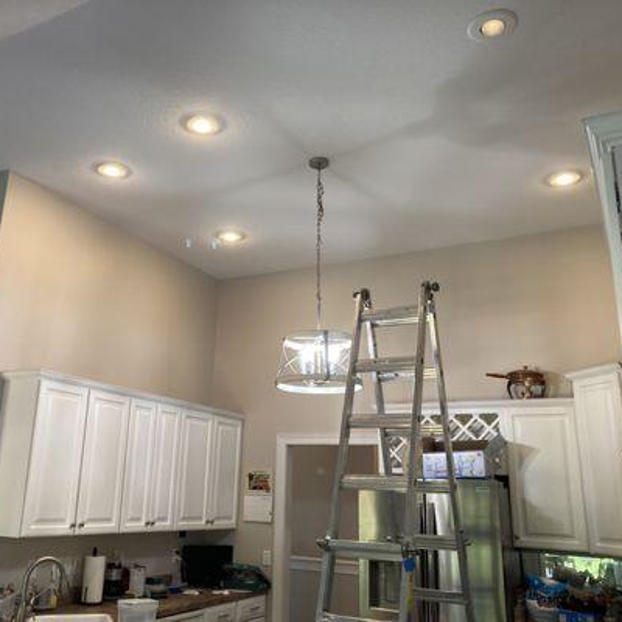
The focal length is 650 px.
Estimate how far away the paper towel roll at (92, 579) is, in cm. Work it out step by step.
Edge pixels: (95, 555), (91, 604)
True size ≈ 31.5 cm
Size in the image = √((95 − 91)² + (604 − 555)²) = 49 px
Distance = focal length × true size / size in the image = 650 × 31.5 / 49 = 417.9 cm
